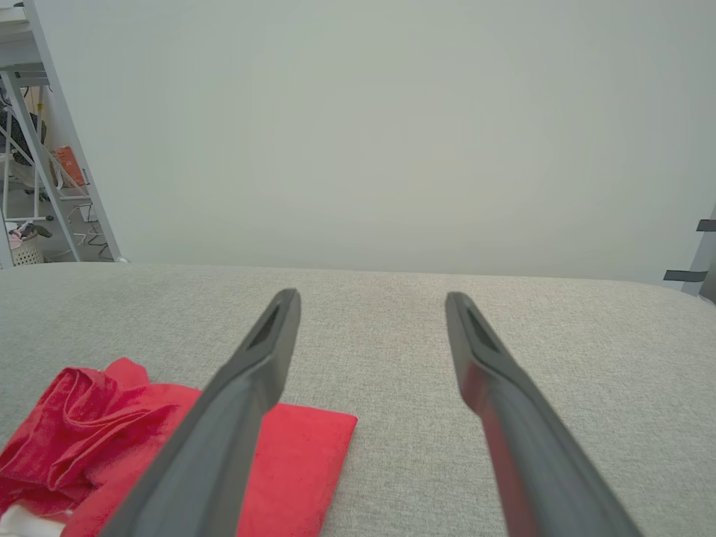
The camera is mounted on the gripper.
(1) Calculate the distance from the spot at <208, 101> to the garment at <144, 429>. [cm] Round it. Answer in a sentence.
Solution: They're about 61 cm apart.
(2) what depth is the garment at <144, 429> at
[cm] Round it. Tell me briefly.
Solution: Estimated at 22 cm.
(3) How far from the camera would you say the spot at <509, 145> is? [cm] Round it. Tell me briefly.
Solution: Approximately 59 cm.
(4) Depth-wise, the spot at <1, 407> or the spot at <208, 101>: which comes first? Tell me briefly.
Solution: The spot at <1, 407>, it seems.
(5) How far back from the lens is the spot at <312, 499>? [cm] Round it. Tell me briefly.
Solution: 21 cm.
